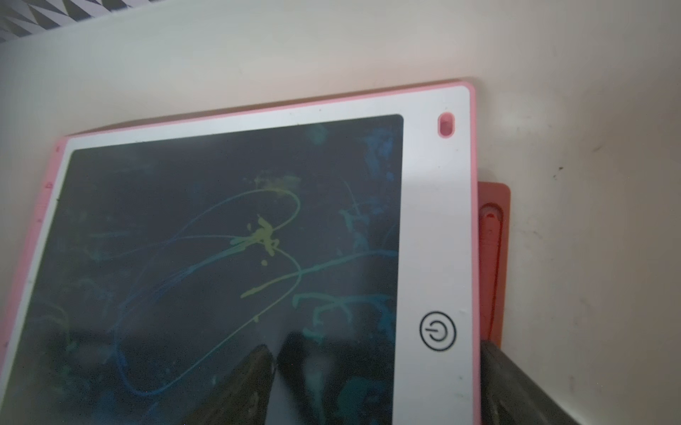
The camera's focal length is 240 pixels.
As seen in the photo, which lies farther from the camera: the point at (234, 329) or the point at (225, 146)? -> The point at (225, 146).
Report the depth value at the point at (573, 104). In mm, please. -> Roughly 110 mm.
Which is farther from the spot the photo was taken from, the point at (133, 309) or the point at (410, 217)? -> The point at (133, 309).
